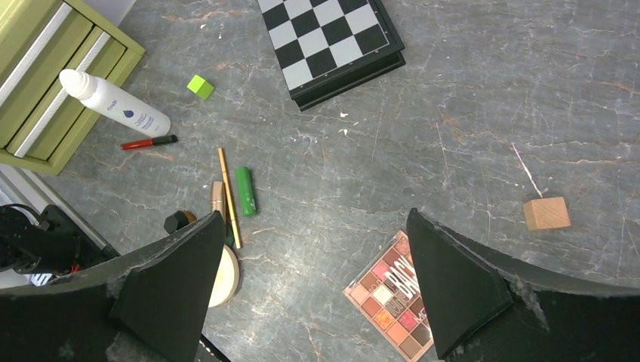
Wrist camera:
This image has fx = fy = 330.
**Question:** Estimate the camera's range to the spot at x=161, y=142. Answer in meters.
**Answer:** Roughly 0.513 m.

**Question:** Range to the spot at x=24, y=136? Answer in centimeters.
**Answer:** Roughly 50.2 cm.

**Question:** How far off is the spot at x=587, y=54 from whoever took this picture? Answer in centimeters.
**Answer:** Roughly 37.9 cm.

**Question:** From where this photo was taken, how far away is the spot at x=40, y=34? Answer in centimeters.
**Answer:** Roughly 45.1 cm.

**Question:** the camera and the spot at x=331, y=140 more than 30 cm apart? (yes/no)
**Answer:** Yes.

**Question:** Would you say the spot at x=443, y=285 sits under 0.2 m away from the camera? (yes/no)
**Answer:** Yes.

